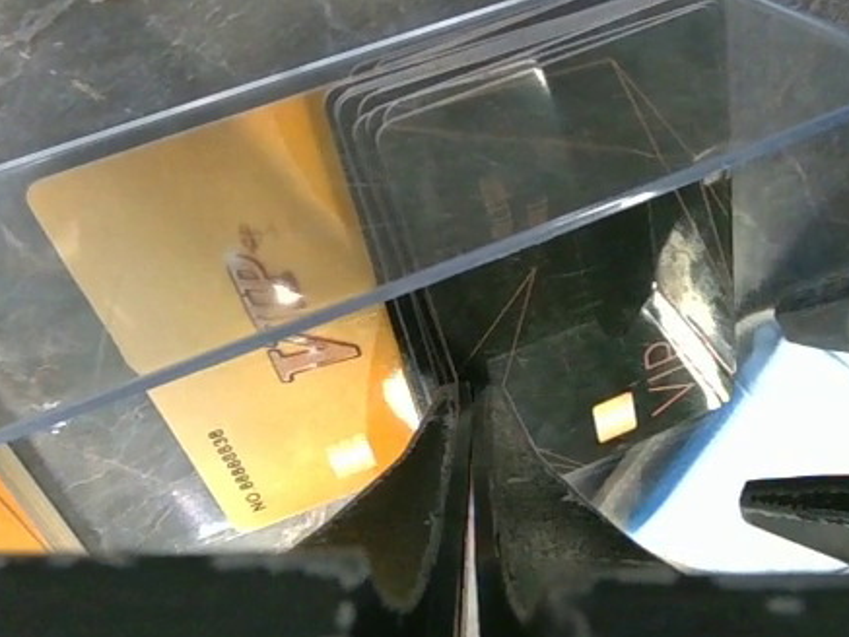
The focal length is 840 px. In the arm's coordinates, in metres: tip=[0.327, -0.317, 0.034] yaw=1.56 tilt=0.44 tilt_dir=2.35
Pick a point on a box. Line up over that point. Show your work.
Box: pixel (101, 352)
Going straight down, the gripper lands at: (439, 334)
Error right in the picture ≈ -0.058 m
Error up in the picture ≈ 0.016 m, after correcting for the viewing angle (in raw pixels, the point is below the landing spot)
Picture right, in the arm's axes = (cos(yaw), sin(yaw)) = (cos(1.56), sin(1.56)) = (0.011, 1.000)
Picture up, in the arm's axes = (-sin(yaw), cos(yaw)) = (-1.000, 0.011)
Move = error right × picture right + error up × picture up = -0.058 × (0.011, 1.000) + 0.016 × (-1.000, 0.011) = (-0.017, -0.058) m
Goal = tip + move = (0.327, -0.317) + (-0.017, -0.058) = (0.310, -0.375) m
Length of the move = √((-0.017)² + (-0.058)²) = 0.060 m
Lined up to begin with (within 0.02 m)? 0.060 ≥ 0.02, so no
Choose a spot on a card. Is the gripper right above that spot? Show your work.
Card: pixel (204, 234)
Going straight down, the gripper lands at: (439, 334)
Error right in the picture ≈ -0.039 m
Error up in the picture ≈ 0.033 m
Picture right, in the arm's axes = (cos(yaw), sin(yaw)) = (cos(1.56), sin(1.56)) = (0.011, 1.000)
Picture up, in the arm's axes = (-sin(yaw), cos(yaw)) = (-1.000, 0.011)
Move = error right × picture right + error up × picture up = -0.039 × (0.011, 1.000) + 0.033 × (-1.000, 0.011) = (-0.033, -0.039) m
Goal = tip + move = (0.327, -0.317) + (-0.033, -0.039) = (0.294, -0.356) m
Length of the move = √((-0.033)² + (-0.039)²) = 0.051 m
Lined up (within 0.02 m)? 0.051 ≥ 0.02, so no
